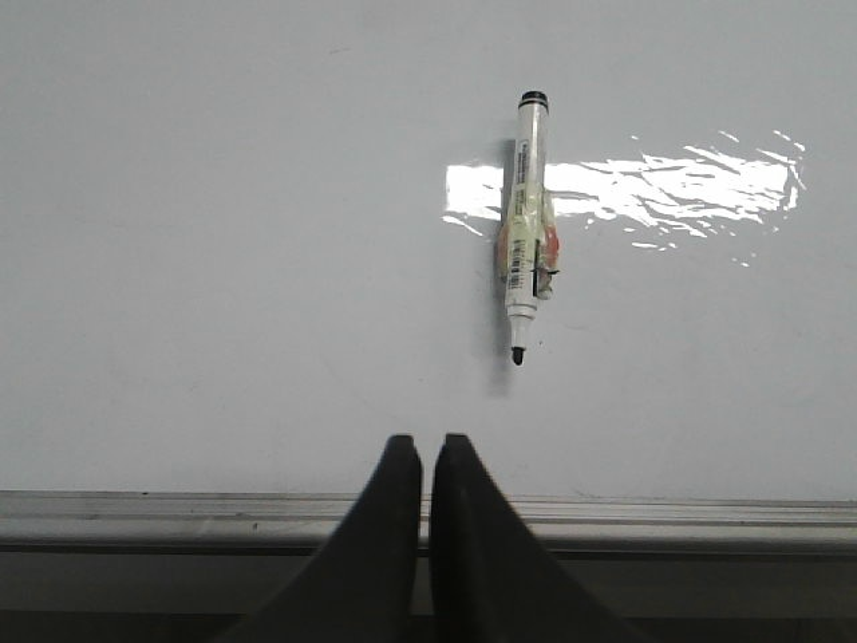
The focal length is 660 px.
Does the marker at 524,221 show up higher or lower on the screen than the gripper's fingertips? higher
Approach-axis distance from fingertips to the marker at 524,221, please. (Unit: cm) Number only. 19.9
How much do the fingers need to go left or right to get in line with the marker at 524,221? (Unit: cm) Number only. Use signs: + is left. -4.7
